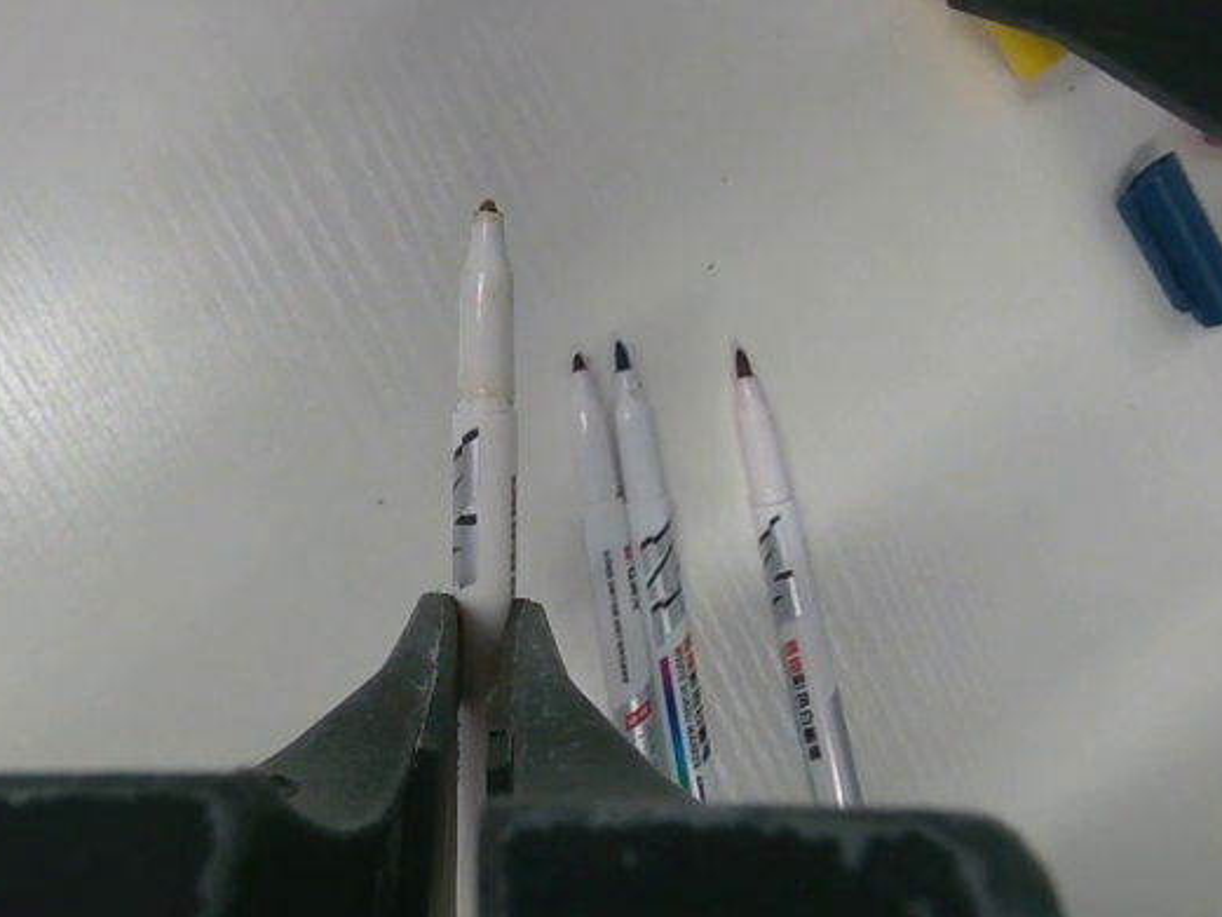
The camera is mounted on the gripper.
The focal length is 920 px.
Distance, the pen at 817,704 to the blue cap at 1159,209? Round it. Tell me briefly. Around 6 inches, point to point.
